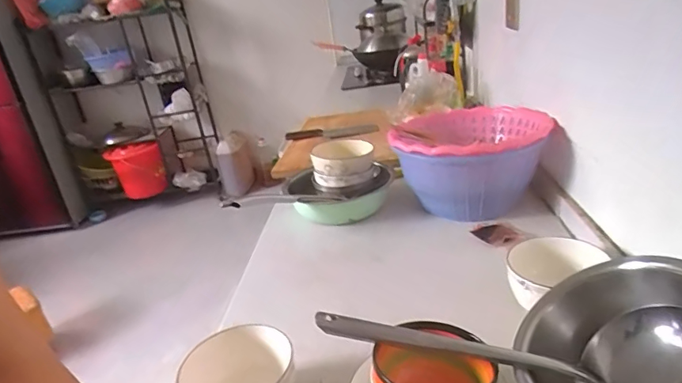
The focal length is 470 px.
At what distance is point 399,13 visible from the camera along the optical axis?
84.25 inches

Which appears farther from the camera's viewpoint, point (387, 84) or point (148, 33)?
point (148, 33)

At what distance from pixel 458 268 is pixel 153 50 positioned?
2412mm

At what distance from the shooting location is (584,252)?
2.137 ft

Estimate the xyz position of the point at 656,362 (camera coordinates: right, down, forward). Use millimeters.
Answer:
(290, 158, 430)

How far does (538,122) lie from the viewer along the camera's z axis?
91.3cm

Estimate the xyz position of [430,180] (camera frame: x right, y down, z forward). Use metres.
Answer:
(0.164, -0.020, 0.869)

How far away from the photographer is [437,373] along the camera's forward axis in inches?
20.70

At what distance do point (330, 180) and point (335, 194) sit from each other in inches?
1.25

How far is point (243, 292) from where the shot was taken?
89.9 cm

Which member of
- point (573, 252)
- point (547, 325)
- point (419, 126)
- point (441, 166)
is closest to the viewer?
point (547, 325)

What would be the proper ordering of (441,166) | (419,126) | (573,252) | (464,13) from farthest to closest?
1. (464,13)
2. (419,126)
3. (441,166)
4. (573,252)

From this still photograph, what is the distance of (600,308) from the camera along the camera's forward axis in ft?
1.631

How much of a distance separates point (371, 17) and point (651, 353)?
207.3cm

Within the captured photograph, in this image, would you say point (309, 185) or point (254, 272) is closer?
point (254, 272)

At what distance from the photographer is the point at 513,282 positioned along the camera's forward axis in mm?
623

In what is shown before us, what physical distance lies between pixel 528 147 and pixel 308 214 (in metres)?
0.443

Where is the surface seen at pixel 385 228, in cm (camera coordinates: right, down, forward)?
(9.0, 7.4, 95.2)

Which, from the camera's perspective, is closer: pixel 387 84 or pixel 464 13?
pixel 464 13

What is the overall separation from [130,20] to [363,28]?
1289 millimetres

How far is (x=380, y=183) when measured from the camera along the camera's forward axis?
97.9cm

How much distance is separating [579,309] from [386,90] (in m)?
1.650

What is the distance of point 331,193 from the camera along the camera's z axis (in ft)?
3.239
